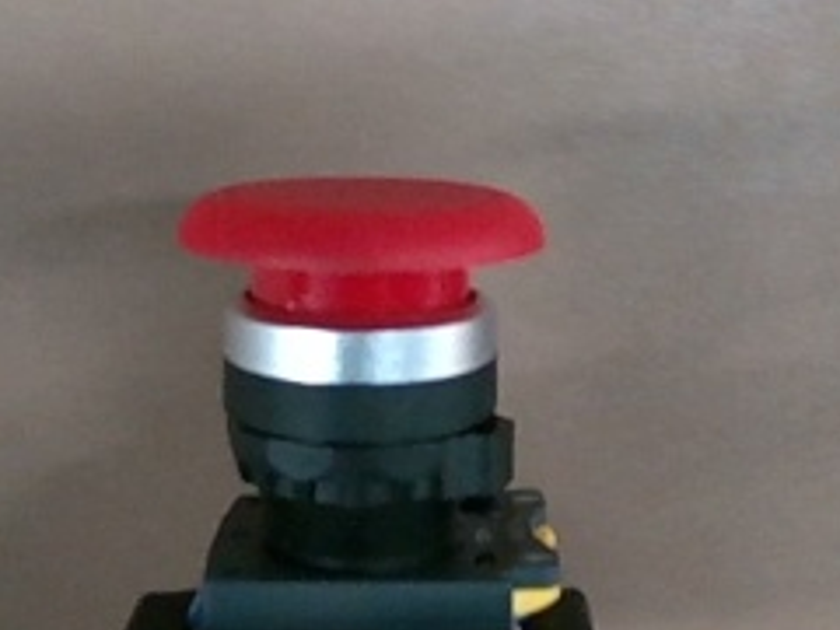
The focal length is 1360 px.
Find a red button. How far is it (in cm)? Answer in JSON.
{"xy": [344, 250], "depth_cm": 14.1}
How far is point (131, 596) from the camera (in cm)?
20.7
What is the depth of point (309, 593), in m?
0.14
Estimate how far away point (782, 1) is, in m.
0.20
